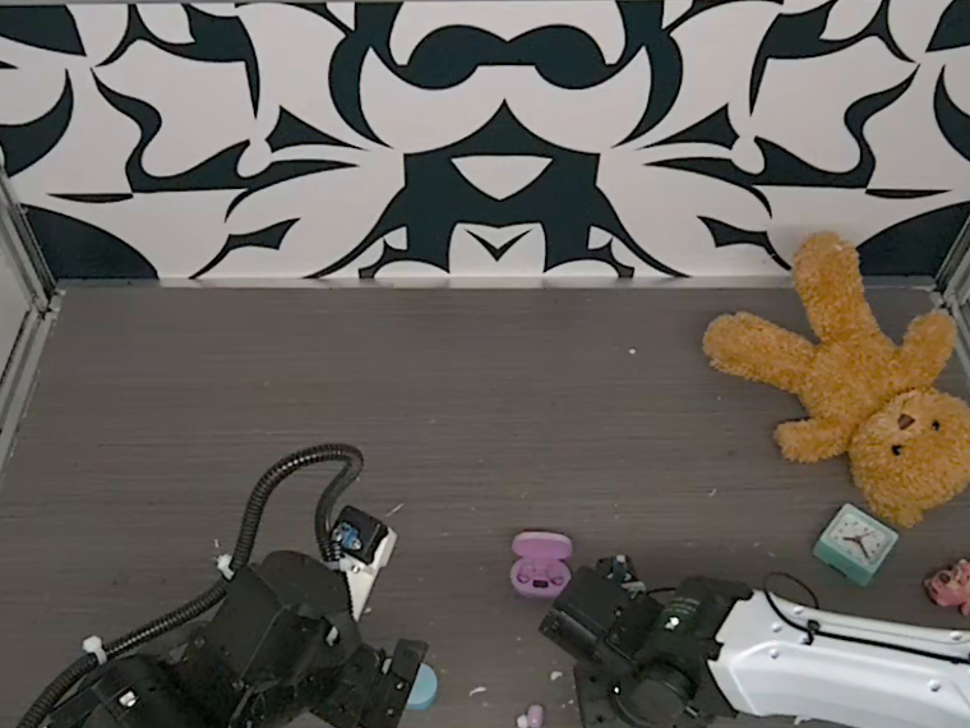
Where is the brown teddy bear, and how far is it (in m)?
(917, 446), 0.981 m
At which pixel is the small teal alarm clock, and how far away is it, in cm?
(853, 539), 99.1 cm
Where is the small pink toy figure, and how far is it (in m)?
(956, 584), 0.946 m
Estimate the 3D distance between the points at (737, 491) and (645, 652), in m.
0.46
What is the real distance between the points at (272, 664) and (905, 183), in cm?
98.3
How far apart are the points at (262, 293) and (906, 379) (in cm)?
76.9
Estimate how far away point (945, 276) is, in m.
1.28
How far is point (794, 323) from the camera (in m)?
1.11
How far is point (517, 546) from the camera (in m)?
0.96
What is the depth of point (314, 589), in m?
0.58
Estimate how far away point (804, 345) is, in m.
1.10
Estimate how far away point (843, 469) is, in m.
1.06
